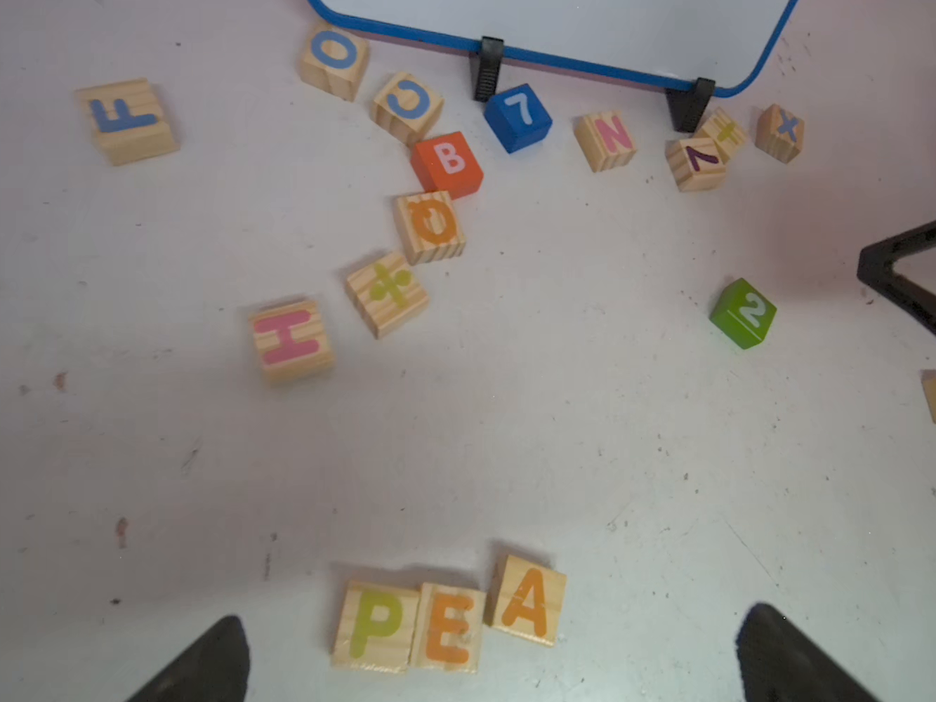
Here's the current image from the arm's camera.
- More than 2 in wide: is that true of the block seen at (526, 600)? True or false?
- False.
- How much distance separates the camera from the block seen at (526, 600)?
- 0.207 m.
